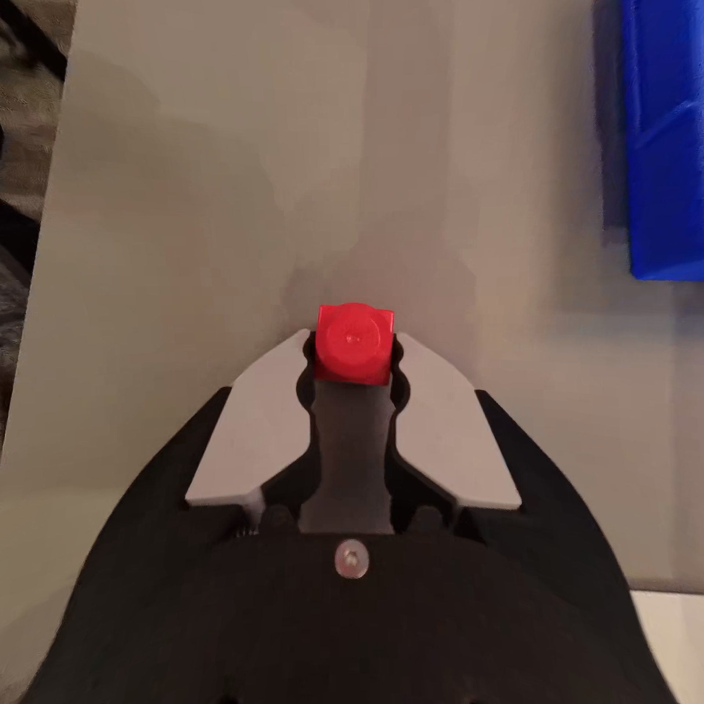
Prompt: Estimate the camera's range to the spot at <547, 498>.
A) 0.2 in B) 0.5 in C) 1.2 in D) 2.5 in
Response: D

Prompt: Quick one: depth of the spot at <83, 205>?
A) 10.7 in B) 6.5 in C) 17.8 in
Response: B

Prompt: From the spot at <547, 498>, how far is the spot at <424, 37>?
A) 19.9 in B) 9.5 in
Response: B

